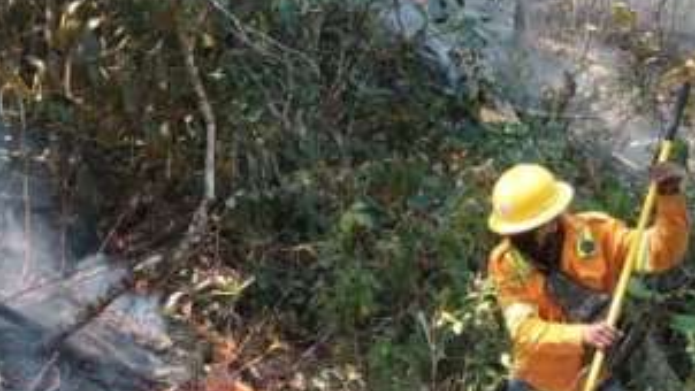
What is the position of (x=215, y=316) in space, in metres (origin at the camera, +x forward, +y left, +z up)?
(6.95, 0.57, -0.52)

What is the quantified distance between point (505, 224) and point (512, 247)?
10cm

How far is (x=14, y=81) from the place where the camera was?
6.25 meters

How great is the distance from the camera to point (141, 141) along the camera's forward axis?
674cm

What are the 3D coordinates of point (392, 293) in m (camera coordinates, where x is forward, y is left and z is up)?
(6.62, -0.18, -0.40)

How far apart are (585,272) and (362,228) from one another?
153 centimetres

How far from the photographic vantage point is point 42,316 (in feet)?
21.5

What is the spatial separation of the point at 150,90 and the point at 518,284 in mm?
2003

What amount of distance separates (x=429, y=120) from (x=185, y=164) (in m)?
1.22

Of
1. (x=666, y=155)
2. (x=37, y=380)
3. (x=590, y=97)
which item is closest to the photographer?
(x=666, y=155)

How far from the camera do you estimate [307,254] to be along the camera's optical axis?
7046 millimetres

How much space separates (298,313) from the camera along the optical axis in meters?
6.99

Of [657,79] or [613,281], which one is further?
[657,79]

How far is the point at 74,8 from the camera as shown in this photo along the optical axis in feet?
20.2

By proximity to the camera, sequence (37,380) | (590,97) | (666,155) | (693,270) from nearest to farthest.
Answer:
(666,155) → (37,380) → (693,270) → (590,97)

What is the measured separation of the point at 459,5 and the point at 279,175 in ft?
4.45

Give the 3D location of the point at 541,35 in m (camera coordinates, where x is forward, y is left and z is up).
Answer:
(12.41, -1.44, 1.19)

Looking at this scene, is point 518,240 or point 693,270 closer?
point 518,240

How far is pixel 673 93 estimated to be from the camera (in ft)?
37.4

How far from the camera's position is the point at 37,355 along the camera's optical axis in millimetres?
6238

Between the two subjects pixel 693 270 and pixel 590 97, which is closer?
pixel 693 270

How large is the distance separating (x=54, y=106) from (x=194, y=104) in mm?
582

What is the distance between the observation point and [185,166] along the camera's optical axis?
6928 mm
